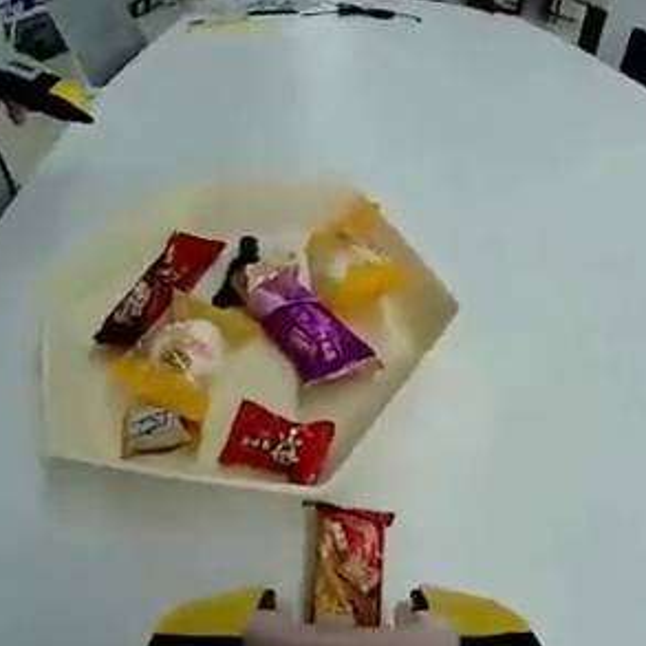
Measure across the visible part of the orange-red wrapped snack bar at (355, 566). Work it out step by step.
Physical size ≈ 2.8 cm
Edges: (314, 561), (384, 570)
Size in the image = √((384 − 314)² + (570 − 561)²) = 71 px
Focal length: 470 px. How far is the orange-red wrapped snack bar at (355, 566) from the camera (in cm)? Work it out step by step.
Depth = focal length × physical size ÷ size in the image = 470 × 2.8 ÷ 71 = 18.5 cm
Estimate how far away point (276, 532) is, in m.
0.185
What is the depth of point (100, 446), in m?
0.192
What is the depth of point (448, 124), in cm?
43.8
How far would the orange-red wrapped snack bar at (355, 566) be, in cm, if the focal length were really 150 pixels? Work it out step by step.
Depth = focal length × physical size ÷ size in the image = 150 × 2.8 ÷ 71 = 5.9 cm
